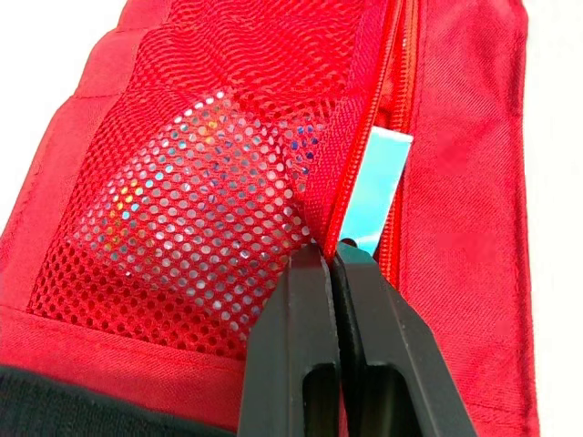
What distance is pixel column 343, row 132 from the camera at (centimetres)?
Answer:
The depth is 10.2 centimetres.
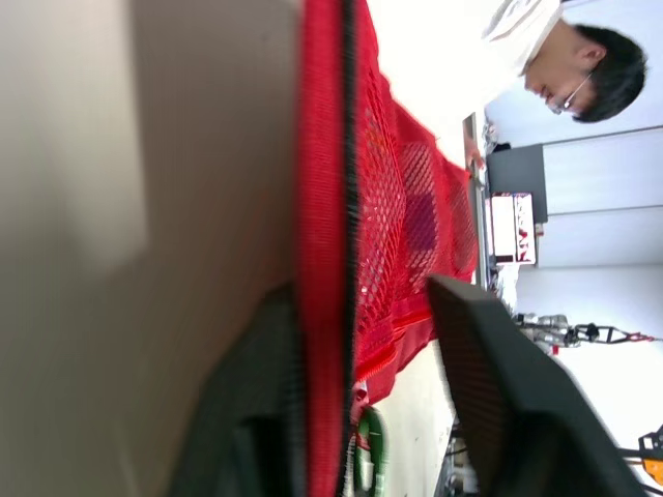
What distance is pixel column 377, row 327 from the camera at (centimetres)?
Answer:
The depth is 13.3 centimetres.
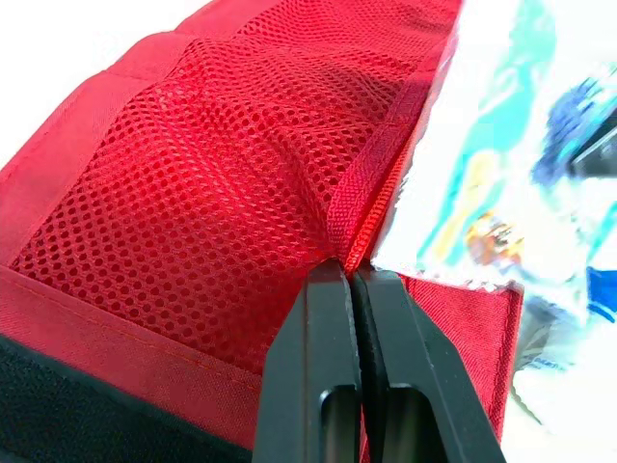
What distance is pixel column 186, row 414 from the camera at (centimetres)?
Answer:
The depth is 9.3 centimetres.
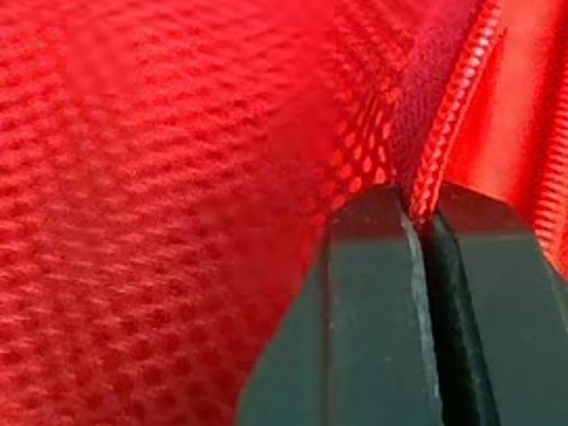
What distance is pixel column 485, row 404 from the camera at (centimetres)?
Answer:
The depth is 6.2 centimetres.
